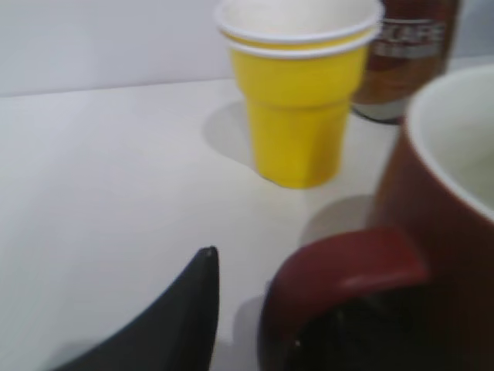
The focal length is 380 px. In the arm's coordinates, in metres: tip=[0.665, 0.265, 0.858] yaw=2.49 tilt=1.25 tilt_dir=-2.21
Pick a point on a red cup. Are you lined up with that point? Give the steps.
Red cup: at (440, 233)
Where the gripper would land, going straight down: (256, 327)
Gap right in the image ~ 0.040 m
Gap up in the image ~ -0.020 m, after correcting for the viewing angle (in raw pixels, the point is above the landing spot)
Image right, in the arm's axes = (cos(yaw), sin(yaw)) = (cos(2.49), sin(2.49)) = (-0.795, 0.606)
Image up, in the arm's axes = (-sin(yaw), cos(yaw)) = (-0.606, -0.795)
Move = gap right * image right + gap up * image up = 0.040 * (-0.795, 0.606) + (-0.020) * (-0.606, -0.795) = (-0.020, 0.040) m
Goal = tip + move = (0.665, 0.265) + (-0.020, 0.040) = (0.645, 0.305) m
Length of the move = sqrt((-0.020)**2 + 0.040**2) = 0.045 m
Lined up (within 0.02 m)? 0.045 >= 0.02, so no
